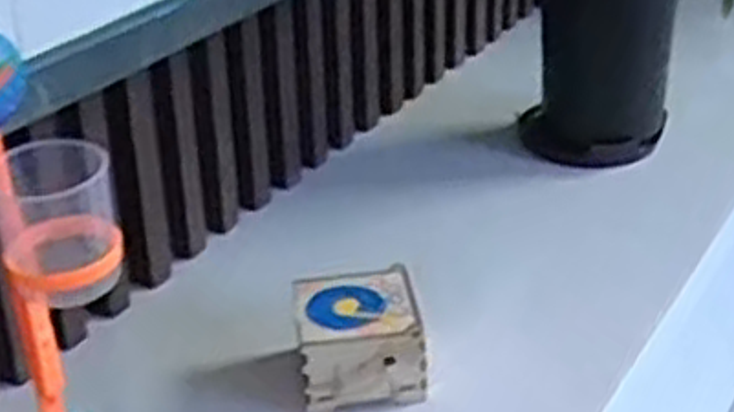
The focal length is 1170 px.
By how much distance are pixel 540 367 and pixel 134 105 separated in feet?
1.752

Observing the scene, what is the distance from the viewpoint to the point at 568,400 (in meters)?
1.134

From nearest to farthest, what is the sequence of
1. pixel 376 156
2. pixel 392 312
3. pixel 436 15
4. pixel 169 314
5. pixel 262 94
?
pixel 392 312, pixel 169 314, pixel 262 94, pixel 376 156, pixel 436 15

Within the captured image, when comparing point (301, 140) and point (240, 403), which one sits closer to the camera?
point (240, 403)

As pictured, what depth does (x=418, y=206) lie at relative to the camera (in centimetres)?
104.7

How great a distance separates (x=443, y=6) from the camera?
1133 millimetres

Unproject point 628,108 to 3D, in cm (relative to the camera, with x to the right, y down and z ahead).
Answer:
(21.6, -8.0, 95.6)

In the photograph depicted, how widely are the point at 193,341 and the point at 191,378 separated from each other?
1.90 inches

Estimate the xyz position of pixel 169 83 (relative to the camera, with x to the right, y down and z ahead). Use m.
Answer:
(-0.129, -0.080, 0.786)

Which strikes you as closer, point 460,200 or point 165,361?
point 165,361

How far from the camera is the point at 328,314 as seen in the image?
0.690m

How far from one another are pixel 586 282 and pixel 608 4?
33.7 cm

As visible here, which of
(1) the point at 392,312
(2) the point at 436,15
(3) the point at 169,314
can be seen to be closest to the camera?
(1) the point at 392,312

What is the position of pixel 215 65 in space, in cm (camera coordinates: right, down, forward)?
(-10.4, -9.7, 82.3)

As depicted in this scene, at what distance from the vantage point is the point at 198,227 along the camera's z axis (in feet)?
2.782

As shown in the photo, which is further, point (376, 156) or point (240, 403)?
point (376, 156)

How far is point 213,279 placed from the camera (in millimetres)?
839

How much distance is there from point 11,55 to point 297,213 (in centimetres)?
42.5

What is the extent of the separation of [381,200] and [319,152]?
9.0cm

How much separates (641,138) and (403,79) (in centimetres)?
23.5

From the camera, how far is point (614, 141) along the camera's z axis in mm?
965

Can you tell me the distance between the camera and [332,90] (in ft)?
3.216

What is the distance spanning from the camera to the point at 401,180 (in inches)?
40.68
